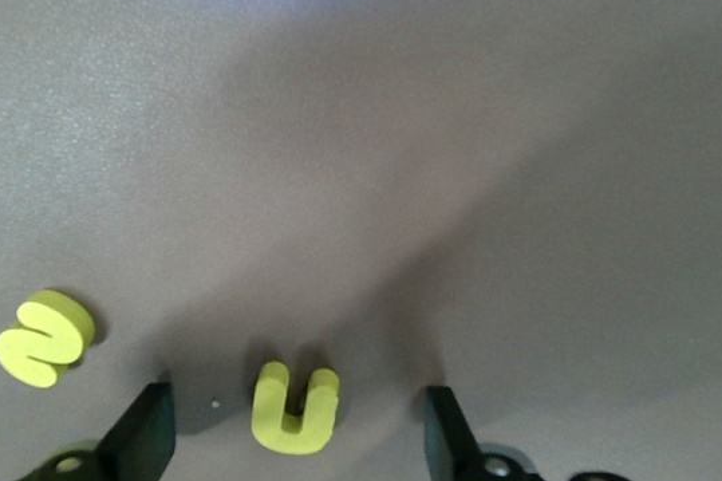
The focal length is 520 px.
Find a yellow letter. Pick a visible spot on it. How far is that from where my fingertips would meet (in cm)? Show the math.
Where the fingertips would meet: pixel (304, 405), depth ≈ 16.4 cm
Yellow letter: pixel (54, 334), depth ≈ 13.6 cm
Forward = object depth - fingertip depth = 13.6 - 16.4 = -2.8 cm
Right of the fingertips ≈ -6.4 cm
Down from the fingertips ≈ -2.9 cm
Total distance = √(forward² + right² + down²) = √((-2.8)² + (-6.4)² + (-2.9)²) = 7.6 cm
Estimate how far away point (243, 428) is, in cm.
15.2
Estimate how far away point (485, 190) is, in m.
0.13
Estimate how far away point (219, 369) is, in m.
0.15
